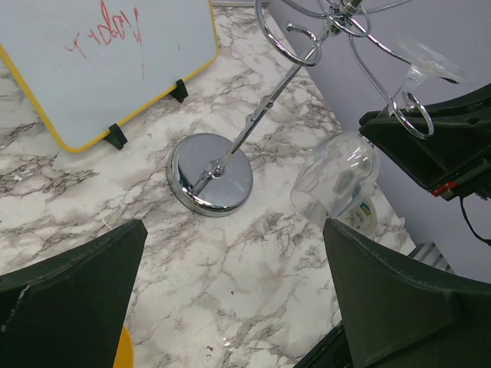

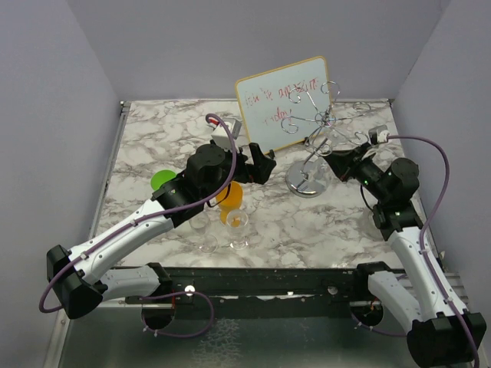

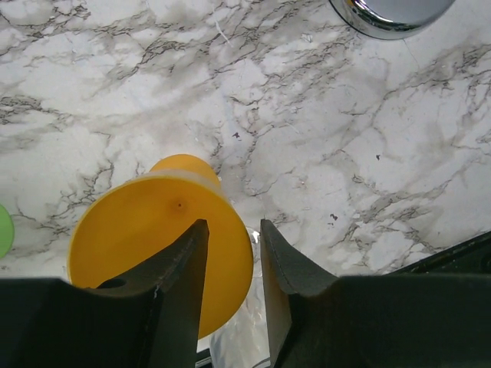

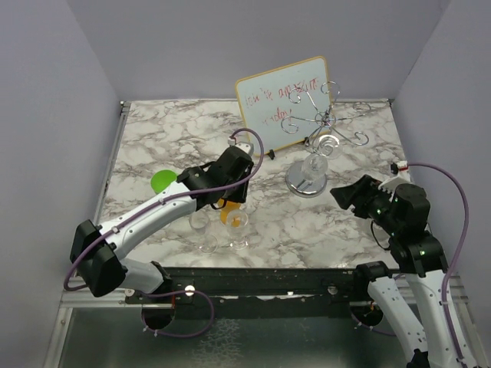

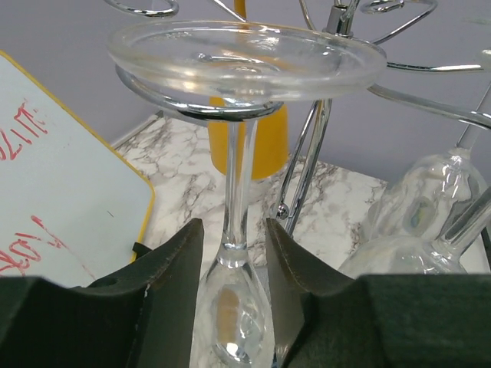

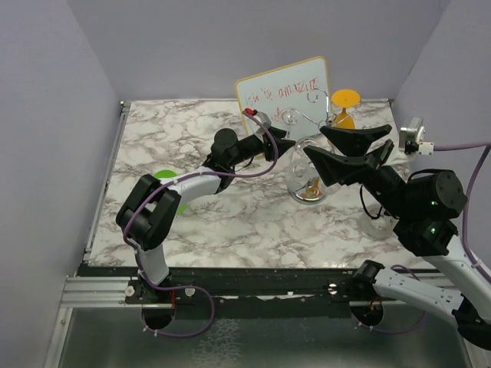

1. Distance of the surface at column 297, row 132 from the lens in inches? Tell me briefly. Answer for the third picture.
Around 11.9 inches.
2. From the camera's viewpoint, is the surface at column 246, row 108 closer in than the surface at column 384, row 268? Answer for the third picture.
Yes
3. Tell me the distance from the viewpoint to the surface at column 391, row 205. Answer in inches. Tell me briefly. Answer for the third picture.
Its depth is about 13.2 inches.
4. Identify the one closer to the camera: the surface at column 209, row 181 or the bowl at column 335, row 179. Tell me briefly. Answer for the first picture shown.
Looks like the bowl at column 335, row 179.
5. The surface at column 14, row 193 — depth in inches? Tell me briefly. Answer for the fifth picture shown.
Roughly 11.8 inches.
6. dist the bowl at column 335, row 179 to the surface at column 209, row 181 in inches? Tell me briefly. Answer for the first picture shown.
Looks like 9.4 inches.
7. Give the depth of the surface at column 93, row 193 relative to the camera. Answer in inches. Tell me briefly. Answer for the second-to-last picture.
It's about 15.1 inches away.
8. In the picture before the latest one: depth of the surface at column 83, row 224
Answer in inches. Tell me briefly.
The camera is 13.9 inches from the surface at column 83, row 224.
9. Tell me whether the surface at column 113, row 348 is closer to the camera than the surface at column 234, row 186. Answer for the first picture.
Yes
